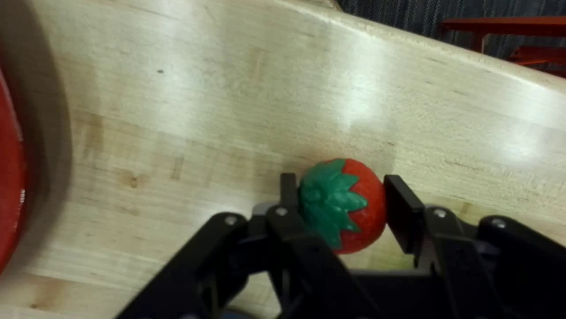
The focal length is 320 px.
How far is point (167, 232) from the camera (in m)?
0.184
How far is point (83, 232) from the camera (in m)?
0.182
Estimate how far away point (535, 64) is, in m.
1.041
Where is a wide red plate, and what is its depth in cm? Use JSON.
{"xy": [12, 164], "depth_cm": 14.6}
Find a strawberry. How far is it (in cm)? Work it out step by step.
Location: (341, 189)
Opposite edges: (337, 158), (348, 253)
Apparent size = √((348 - 337)² + (253 - 158)²) = 96 px
Actual size ≈ 4.3 cm
Distance from the camera = focal length × actual size / apparent size = 320 × 4.3 / 96 = 14.3 cm
